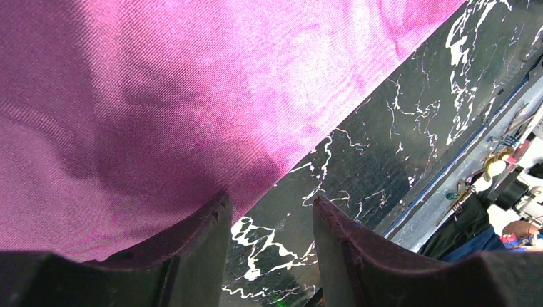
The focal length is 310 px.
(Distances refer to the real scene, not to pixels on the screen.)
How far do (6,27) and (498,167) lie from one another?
854 millimetres

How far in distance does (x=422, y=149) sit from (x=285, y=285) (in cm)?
18.9

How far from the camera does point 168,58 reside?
9.6 centimetres

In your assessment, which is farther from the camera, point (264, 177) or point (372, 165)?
point (372, 165)

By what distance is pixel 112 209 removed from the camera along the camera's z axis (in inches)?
4.52

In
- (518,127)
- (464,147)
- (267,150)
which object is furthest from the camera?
(518,127)

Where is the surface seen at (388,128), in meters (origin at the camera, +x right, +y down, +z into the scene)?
(0.086, -0.018, 0.225)

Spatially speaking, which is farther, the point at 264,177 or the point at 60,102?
the point at 264,177

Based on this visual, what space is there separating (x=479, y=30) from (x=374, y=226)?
9.10 inches

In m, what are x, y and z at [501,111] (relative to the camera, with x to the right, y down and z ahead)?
(0.327, -0.060, 0.431)

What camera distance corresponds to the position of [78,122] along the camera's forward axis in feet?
0.30

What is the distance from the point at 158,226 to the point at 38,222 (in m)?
0.04

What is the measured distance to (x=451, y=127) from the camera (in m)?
0.33

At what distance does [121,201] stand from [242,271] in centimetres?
12.2

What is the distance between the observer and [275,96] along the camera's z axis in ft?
0.42

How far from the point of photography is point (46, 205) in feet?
0.32

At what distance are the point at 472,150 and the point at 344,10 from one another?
44.7 cm

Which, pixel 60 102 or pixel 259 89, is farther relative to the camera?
pixel 259 89

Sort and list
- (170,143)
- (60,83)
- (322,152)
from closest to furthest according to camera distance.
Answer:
1. (60,83)
2. (170,143)
3. (322,152)

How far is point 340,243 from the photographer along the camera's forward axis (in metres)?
0.09

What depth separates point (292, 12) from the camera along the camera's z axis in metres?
0.11

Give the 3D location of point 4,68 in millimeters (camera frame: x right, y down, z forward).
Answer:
(-63, -20, 73)

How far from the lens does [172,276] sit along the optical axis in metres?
0.07
